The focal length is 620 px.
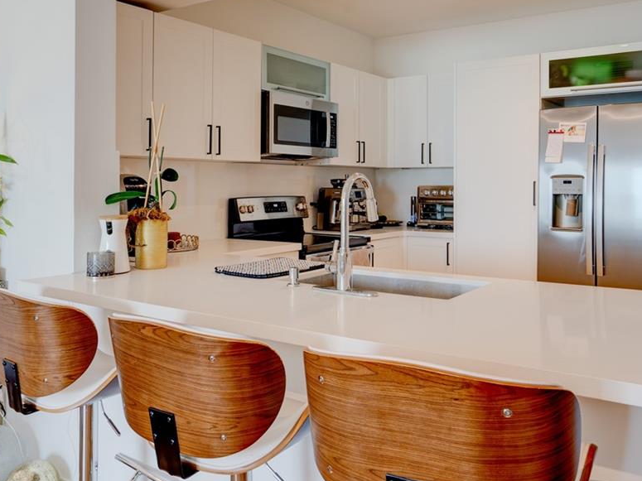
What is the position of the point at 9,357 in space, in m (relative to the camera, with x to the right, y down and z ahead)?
(-0.91, 0.33, 1.89)

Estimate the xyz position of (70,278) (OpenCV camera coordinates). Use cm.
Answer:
(-93, 13, 235)

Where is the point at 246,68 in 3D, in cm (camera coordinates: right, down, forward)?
(-44, -103, 359)

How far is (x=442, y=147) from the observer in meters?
4.79

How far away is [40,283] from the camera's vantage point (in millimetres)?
2264

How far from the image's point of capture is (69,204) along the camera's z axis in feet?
8.04

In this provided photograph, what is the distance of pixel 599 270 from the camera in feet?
12.3

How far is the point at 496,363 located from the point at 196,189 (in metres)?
2.77

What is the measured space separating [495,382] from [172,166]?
9.63 feet

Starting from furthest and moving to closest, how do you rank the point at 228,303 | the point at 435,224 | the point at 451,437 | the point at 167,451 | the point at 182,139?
the point at 435,224 > the point at 182,139 > the point at 228,303 > the point at 167,451 > the point at 451,437

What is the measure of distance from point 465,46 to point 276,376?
13.6 ft

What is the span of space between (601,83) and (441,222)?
59.9 inches

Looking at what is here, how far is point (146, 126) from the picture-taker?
300 cm

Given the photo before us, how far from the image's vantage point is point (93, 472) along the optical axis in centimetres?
200

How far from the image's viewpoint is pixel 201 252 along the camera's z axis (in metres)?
3.26

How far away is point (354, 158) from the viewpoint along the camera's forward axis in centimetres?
464

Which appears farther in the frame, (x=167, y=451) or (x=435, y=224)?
(x=435, y=224)

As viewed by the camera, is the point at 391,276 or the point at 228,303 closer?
the point at 228,303

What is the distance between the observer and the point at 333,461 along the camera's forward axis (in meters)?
1.20

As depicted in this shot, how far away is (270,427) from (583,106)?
127 inches

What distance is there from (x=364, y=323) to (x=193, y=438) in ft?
1.60

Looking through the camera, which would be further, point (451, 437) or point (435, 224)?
point (435, 224)

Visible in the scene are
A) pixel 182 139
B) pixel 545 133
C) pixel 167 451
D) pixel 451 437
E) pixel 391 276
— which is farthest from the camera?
pixel 545 133
